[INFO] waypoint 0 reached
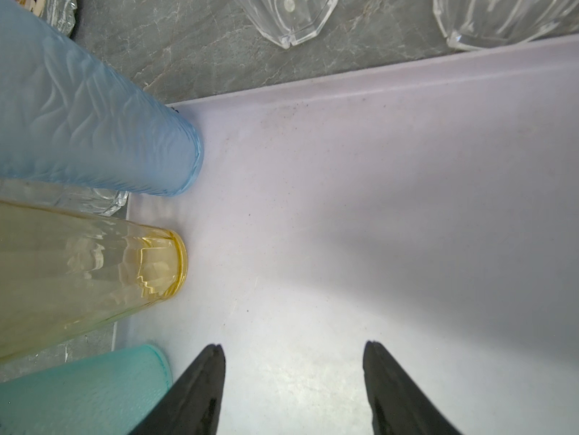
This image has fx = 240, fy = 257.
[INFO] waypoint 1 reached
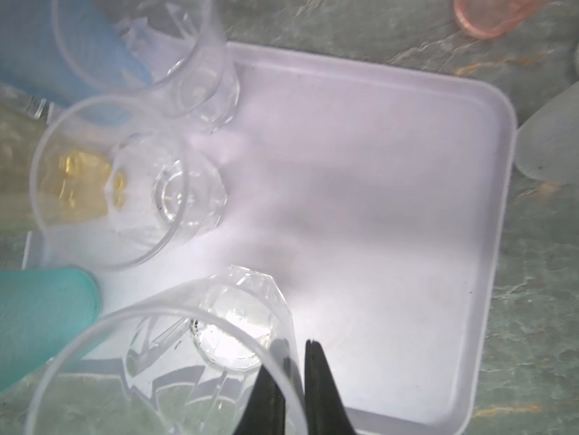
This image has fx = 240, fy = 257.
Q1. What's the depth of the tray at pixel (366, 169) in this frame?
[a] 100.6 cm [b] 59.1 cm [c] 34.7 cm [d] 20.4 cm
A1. d

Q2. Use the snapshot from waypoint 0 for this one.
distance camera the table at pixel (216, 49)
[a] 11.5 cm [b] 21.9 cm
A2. b

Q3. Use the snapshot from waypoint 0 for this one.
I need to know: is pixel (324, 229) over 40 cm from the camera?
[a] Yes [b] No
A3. b

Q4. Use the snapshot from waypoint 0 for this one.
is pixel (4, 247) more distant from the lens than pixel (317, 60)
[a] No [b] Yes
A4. a

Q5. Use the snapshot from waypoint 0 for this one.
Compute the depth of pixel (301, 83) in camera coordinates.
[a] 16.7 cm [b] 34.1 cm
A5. a

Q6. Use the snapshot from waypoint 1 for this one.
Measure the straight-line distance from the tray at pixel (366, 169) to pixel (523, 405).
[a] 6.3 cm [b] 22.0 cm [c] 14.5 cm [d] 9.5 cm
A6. b

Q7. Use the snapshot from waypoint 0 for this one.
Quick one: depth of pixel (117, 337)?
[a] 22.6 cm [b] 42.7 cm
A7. a

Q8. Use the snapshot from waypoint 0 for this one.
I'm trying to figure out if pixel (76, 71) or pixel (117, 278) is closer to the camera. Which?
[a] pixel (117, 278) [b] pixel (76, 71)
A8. b

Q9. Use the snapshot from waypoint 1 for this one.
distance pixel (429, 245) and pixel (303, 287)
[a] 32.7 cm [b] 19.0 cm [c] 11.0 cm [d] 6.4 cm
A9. c

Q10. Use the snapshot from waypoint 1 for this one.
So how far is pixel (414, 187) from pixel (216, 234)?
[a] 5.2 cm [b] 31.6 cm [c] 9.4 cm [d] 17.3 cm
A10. d

